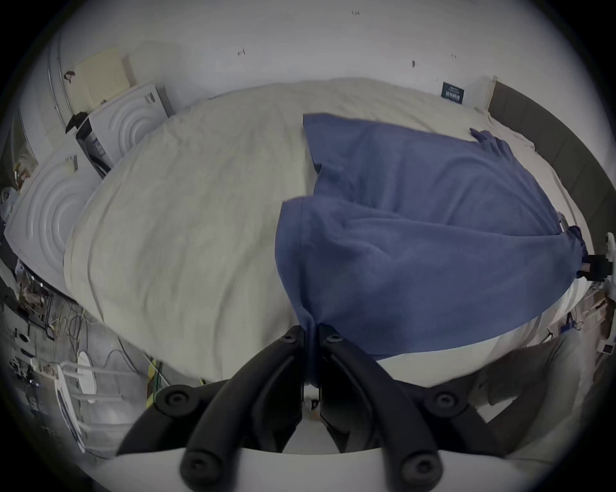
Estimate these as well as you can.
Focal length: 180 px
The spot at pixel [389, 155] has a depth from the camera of 217 mm.
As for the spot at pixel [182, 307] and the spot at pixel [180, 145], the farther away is the spot at pixel [180, 145].
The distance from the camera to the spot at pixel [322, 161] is 218 mm.
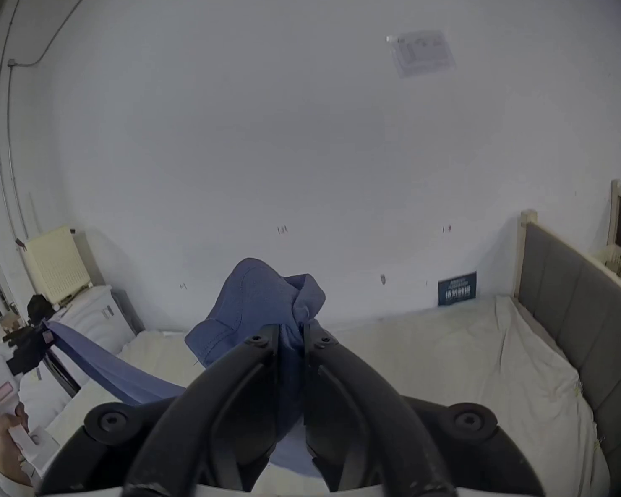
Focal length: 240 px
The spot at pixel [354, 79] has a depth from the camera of 651 mm.
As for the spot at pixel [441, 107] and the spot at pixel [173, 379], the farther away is the spot at pixel [173, 379].
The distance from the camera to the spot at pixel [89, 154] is 946 mm.
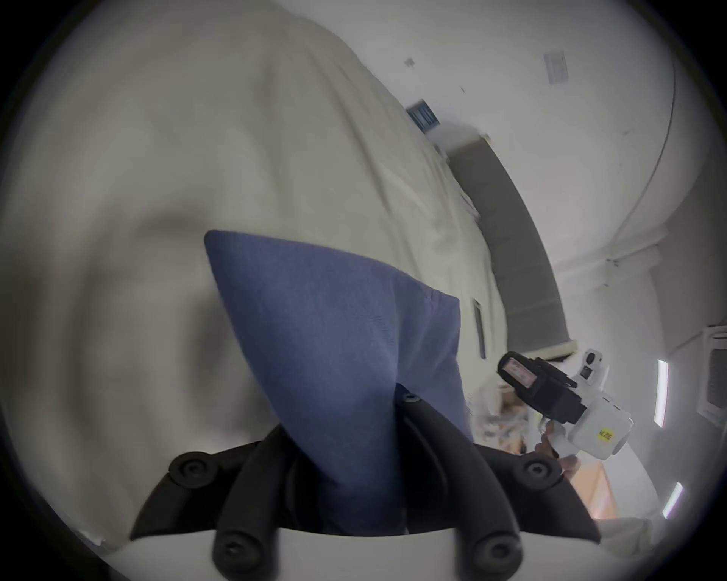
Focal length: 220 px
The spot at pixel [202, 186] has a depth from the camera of 89 mm.
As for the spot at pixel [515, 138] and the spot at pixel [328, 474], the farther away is the spot at pixel [515, 138].
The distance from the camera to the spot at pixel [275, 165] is 131 mm.
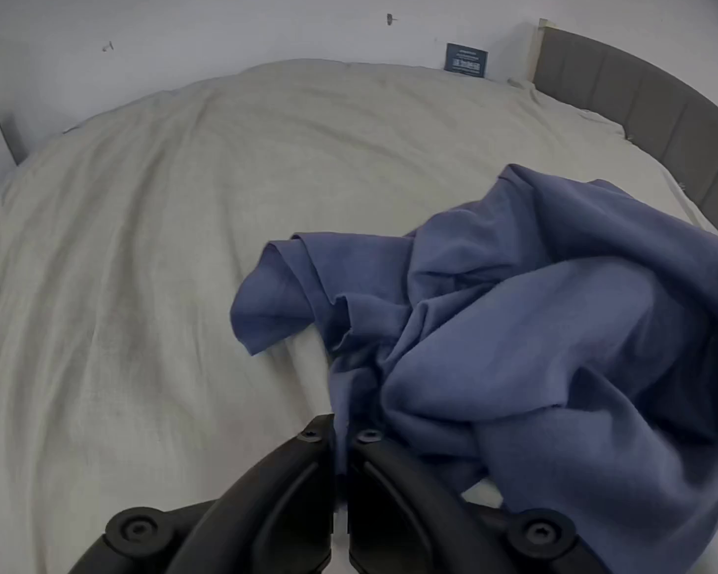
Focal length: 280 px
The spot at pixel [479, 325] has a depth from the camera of 102 mm.
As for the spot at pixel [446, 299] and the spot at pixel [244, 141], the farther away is the spot at pixel [244, 141].
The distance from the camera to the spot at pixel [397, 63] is 781 mm.
